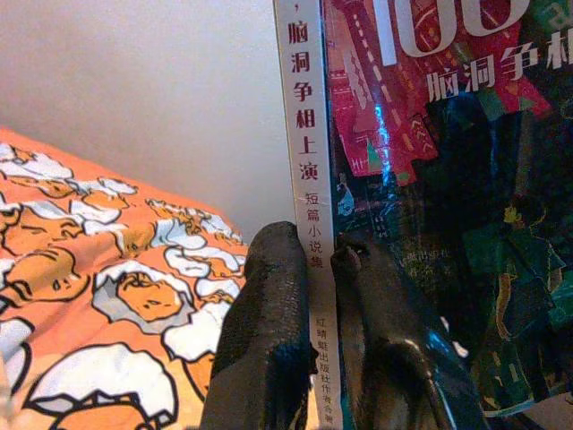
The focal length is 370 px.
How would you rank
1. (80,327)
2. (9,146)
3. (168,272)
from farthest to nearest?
1. (9,146)
2. (168,272)
3. (80,327)

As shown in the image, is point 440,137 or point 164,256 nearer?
point 440,137

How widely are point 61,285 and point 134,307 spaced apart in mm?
102

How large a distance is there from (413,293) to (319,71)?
47 mm

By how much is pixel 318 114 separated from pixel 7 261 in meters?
0.515

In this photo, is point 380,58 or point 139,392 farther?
point 139,392

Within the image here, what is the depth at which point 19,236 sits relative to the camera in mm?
563

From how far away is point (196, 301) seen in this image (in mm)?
628

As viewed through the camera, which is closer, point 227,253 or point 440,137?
point 440,137

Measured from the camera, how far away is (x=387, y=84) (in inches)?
3.91

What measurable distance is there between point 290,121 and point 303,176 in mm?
13

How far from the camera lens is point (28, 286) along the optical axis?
0.429m

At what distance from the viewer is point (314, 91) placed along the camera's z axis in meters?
0.074

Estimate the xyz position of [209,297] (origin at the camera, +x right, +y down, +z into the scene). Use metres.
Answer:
(-0.146, 0.147, 0.662)

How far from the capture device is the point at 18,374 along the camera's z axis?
339 mm

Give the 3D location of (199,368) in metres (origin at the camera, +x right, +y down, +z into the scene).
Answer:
(-0.115, 0.194, 0.467)

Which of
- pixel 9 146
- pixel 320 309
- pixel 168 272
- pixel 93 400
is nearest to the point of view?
pixel 320 309

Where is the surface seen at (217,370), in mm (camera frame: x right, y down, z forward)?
(-12, 25, 60)

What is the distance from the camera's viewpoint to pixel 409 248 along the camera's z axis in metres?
0.116

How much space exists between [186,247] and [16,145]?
0.506m

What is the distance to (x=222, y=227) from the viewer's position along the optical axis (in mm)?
1134

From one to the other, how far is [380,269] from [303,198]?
0.024 m

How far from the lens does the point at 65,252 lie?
518mm
